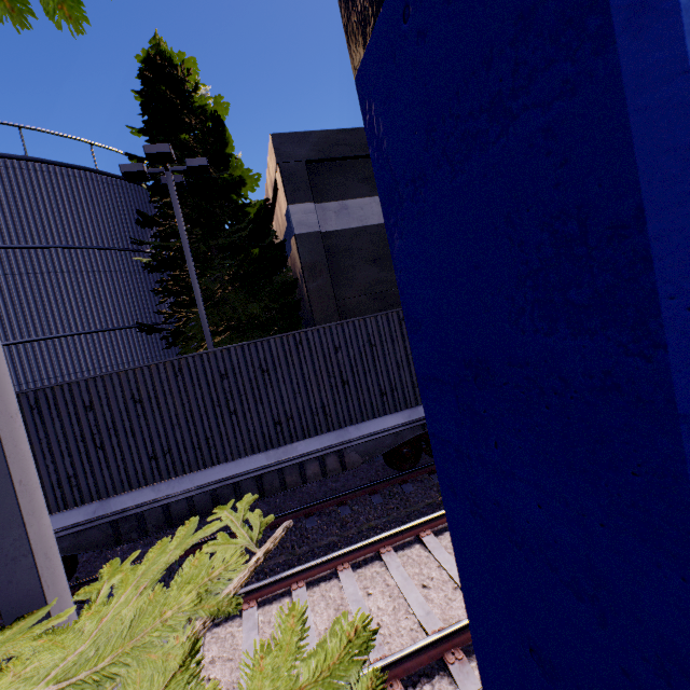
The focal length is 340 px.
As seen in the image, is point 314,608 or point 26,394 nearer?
point 314,608

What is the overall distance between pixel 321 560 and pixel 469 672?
2655 millimetres

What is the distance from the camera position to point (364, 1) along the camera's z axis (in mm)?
1139

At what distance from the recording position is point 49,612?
160 centimetres

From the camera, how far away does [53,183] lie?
40.2ft

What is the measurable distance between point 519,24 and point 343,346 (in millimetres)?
7303

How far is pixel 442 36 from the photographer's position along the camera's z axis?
0.84 metres

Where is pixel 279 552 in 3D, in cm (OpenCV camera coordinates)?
(-129, 411, 682)

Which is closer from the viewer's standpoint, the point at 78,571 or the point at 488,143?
the point at 488,143

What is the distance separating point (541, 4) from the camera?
596 millimetres

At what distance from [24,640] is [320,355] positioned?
6.57m

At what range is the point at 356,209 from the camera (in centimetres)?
1287

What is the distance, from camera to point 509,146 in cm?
73

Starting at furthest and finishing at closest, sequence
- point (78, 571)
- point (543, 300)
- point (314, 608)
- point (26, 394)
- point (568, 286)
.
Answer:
point (78, 571) > point (26, 394) > point (314, 608) > point (543, 300) > point (568, 286)

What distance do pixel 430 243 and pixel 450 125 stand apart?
0.32 metres

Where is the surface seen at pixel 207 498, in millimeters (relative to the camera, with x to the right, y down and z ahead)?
(-2825, 3157, 7090)

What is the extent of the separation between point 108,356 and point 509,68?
15250 millimetres

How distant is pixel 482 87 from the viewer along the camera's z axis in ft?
2.49

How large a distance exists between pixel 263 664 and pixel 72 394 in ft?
24.6

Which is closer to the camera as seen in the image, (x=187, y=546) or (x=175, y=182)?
(x=187, y=546)

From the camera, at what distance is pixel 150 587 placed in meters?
1.28

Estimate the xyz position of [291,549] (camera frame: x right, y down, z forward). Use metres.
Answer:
(-1.06, 4.06, 6.85)

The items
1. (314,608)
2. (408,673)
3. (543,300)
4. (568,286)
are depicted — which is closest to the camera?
(568,286)
